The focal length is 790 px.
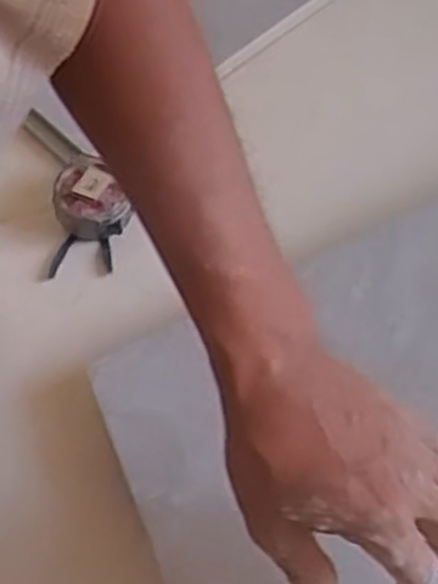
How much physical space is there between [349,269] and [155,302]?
0.149 meters

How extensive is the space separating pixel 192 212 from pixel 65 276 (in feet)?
1.093

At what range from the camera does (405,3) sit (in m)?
0.799

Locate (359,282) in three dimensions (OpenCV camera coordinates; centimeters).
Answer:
(10.2, -0.8, 57.5)

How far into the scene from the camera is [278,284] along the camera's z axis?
366mm

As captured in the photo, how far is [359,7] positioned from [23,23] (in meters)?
0.608

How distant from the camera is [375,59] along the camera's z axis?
78.9cm

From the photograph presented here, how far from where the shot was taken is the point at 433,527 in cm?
38.2

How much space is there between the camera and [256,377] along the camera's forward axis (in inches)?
13.95

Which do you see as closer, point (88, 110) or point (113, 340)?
point (88, 110)

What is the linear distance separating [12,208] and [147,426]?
9.99 inches

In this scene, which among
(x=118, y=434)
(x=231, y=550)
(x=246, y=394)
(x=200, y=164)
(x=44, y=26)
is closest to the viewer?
(x=44, y=26)

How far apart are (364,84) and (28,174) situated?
34.6 centimetres

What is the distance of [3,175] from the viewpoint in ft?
2.317

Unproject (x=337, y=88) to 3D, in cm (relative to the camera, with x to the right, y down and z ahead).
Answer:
(12.1, -20.8, 78.6)

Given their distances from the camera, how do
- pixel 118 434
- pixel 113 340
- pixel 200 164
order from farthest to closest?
1. pixel 113 340
2. pixel 118 434
3. pixel 200 164

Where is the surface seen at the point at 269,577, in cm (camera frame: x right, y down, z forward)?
(2.9, 16.0, 47.8)

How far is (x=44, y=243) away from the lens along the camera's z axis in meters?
0.665

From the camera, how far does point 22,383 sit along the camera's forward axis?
0.604m

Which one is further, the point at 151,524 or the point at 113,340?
the point at 113,340

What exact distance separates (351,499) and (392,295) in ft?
0.776

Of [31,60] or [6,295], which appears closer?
[31,60]

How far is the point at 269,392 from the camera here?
1.168 ft
